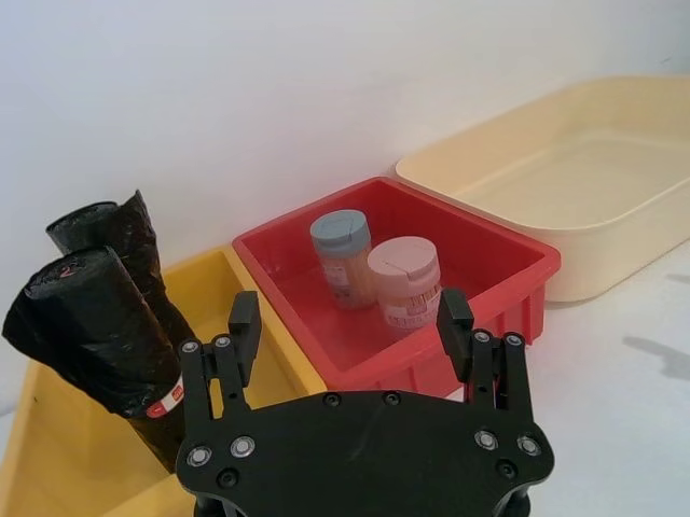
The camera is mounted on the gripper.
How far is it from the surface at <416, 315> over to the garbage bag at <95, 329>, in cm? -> 19.3
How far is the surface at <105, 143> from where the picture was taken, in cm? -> 35.1
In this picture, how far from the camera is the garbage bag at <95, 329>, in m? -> 0.202
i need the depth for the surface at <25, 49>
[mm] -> 306
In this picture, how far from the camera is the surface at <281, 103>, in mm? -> 412
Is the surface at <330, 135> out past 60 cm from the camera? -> no
